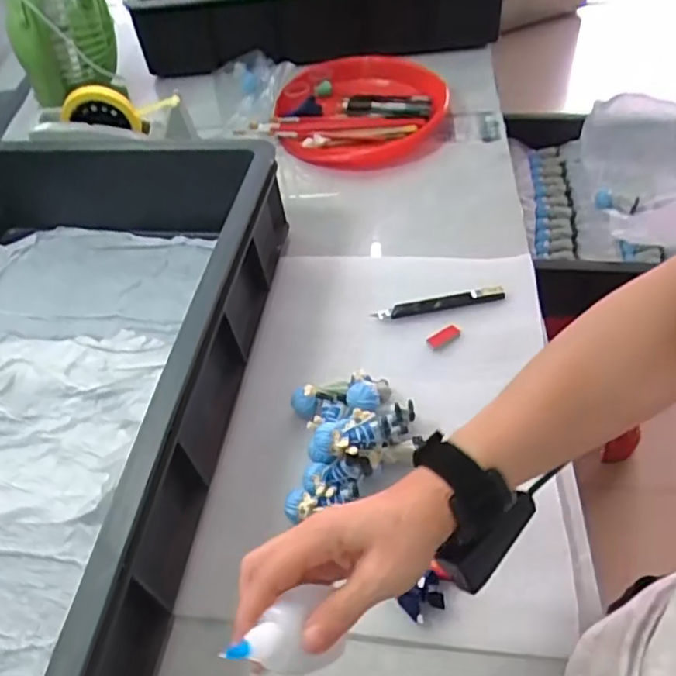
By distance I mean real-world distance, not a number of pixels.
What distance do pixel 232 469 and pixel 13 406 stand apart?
242 mm

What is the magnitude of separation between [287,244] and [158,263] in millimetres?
156

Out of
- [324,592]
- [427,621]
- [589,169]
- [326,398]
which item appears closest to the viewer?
[324,592]

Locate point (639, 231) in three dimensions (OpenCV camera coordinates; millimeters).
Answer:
(439, -155, 905)

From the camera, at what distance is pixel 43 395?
0.624m

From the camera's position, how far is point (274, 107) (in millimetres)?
930

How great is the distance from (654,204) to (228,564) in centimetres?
82.6

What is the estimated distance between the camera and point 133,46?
1032 millimetres

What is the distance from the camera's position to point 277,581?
1.075 feet

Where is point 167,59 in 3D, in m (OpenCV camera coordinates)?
(-0.301, -0.492, 1.095)

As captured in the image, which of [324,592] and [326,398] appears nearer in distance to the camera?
[324,592]

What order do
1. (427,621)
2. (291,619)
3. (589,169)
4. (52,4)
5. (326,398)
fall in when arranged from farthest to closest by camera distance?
(589,169) > (52,4) > (326,398) > (427,621) > (291,619)

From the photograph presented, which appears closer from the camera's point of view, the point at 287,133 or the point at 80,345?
the point at 80,345

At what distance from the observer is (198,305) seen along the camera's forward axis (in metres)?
0.540

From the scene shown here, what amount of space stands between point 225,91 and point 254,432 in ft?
2.245

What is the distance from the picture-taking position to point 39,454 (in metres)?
0.578

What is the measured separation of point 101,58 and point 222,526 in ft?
2.516

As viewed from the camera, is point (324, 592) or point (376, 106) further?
point (376, 106)

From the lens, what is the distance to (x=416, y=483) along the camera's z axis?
352mm

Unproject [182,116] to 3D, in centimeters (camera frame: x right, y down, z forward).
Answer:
(-20.9, -29.7, 83.3)

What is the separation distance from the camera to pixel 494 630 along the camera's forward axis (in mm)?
450

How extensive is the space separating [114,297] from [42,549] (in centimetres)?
29.7

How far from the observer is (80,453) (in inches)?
22.53
